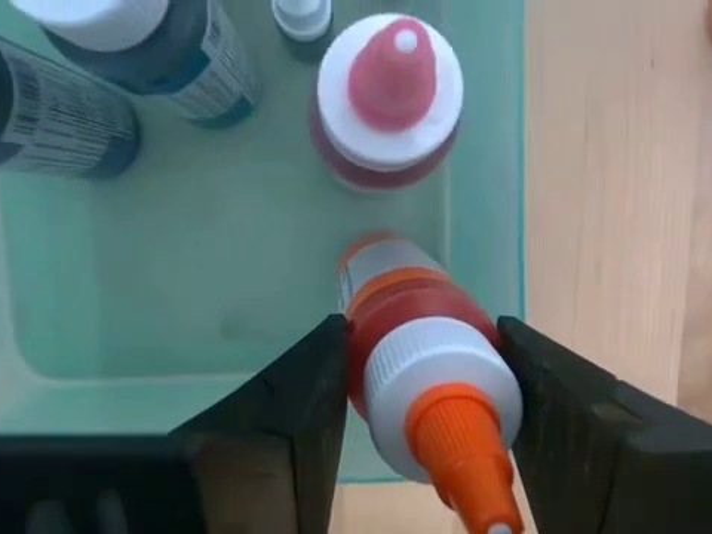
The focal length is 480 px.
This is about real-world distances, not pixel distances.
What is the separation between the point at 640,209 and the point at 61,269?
0.757 ft

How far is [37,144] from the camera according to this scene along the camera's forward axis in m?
0.129

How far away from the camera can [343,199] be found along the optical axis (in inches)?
7.41

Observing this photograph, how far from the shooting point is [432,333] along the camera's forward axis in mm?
86

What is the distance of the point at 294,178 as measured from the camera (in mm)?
187

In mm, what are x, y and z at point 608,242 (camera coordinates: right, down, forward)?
(103, -10, 191)

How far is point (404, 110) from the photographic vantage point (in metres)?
0.088

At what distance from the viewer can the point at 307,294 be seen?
193 millimetres

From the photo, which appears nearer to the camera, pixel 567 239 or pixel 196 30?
pixel 196 30

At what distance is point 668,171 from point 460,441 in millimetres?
174

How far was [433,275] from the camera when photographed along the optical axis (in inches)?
4.39

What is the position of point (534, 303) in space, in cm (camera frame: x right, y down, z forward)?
(7.3, 1.5, 19.4)

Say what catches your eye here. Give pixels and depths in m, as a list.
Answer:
- white collar (424,356): 0.081 m
- pink-topped bottle (387,91): 0.086 m

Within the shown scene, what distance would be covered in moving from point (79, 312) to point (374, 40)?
167 mm

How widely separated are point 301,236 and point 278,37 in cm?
7.5

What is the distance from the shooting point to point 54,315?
7.61 inches

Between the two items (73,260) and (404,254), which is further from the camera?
(73,260)

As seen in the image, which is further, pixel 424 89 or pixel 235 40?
pixel 235 40
